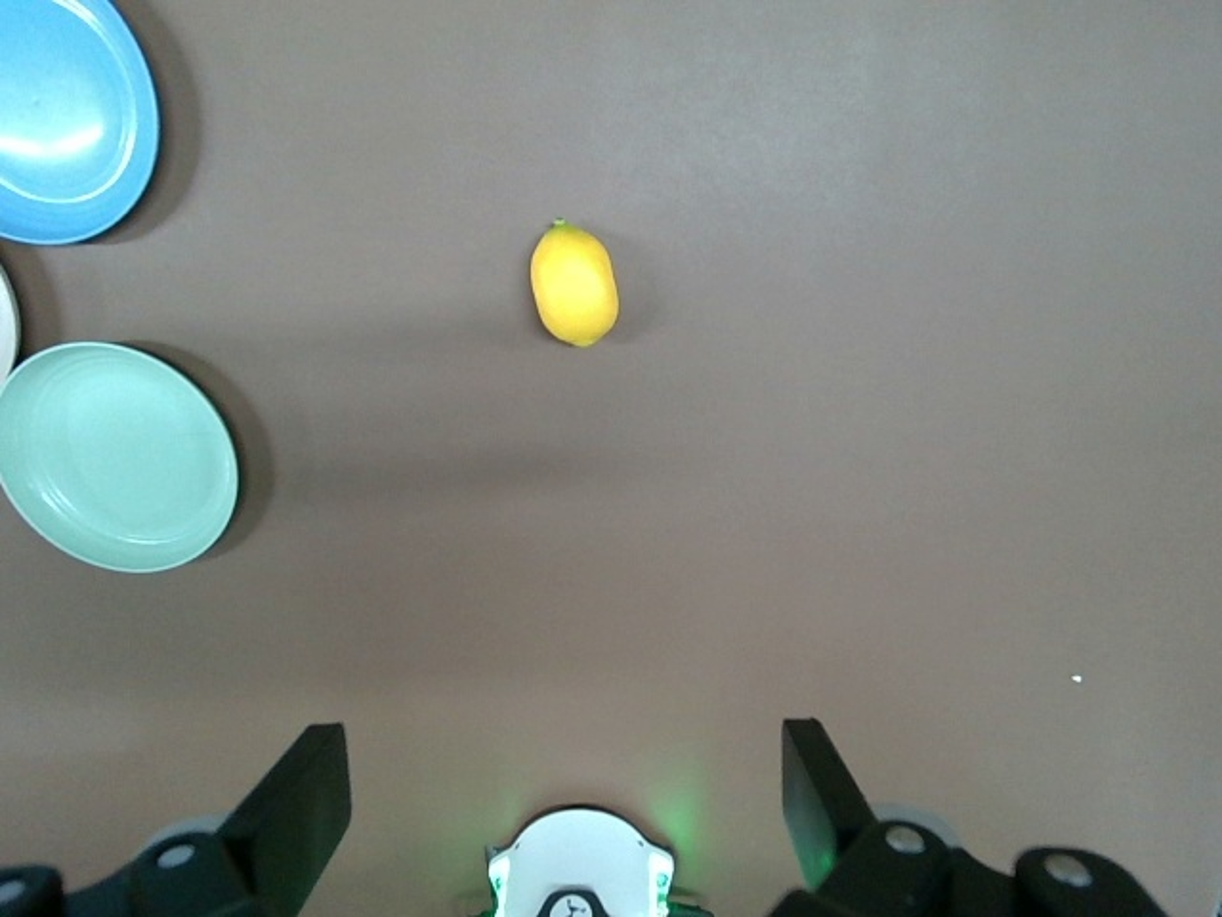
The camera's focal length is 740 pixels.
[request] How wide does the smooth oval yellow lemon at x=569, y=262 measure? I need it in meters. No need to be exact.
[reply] 0.06 meters
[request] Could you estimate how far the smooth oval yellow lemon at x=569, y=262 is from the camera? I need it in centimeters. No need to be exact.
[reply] 51 centimeters
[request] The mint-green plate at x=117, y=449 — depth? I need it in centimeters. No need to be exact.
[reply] 61 centimeters
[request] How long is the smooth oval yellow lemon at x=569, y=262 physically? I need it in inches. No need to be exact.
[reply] 4 inches
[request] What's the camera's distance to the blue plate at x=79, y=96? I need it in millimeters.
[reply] 525 millimeters
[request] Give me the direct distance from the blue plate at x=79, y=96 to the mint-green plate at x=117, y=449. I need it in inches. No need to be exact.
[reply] 11 inches
